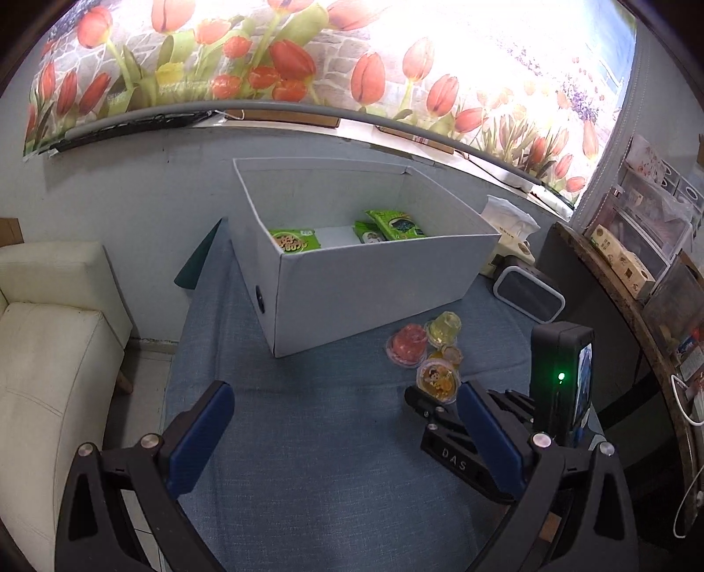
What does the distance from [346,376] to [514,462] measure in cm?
20.0

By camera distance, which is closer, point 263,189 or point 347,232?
point 263,189

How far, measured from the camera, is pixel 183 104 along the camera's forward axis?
28.1 cm

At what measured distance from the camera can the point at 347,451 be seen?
0.663 ft

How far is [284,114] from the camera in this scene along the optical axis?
1.391 feet

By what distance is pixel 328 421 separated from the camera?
0.714 feet

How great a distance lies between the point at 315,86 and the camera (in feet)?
1.082

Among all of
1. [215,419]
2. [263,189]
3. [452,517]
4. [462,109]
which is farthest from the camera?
[462,109]

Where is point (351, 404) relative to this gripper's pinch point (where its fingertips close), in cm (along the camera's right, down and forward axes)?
(0.3, 5.6, 10.4)

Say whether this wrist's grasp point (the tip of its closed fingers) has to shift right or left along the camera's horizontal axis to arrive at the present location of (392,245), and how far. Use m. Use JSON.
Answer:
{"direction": "right", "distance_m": 0.036}

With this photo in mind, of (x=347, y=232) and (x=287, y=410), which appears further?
(x=347, y=232)

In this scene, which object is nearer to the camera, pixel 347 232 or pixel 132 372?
pixel 347 232

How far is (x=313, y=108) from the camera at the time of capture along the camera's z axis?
35.2 centimetres

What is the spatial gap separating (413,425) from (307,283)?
0.162 m

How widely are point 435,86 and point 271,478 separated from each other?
1.966ft

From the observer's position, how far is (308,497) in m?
0.167

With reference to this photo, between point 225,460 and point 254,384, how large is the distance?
75mm

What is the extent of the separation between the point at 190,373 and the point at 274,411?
0.282 ft

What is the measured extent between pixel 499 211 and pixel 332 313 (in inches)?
13.64

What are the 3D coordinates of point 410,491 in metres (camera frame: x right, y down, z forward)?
(0.053, 0.158, 0.185)

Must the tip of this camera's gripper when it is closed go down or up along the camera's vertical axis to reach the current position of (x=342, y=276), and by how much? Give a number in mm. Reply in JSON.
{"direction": "up", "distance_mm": 55}

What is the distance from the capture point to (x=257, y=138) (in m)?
0.401

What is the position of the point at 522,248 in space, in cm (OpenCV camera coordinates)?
(31.3, -10.0, 40.6)

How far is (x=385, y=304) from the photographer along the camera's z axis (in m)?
0.274

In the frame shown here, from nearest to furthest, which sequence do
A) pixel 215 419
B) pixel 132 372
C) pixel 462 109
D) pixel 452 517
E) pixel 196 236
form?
pixel 215 419
pixel 452 517
pixel 462 109
pixel 196 236
pixel 132 372

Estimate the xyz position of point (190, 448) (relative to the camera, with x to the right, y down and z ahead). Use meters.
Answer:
(-0.051, 0.047, 0.068)

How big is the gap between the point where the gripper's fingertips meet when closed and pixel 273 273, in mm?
93
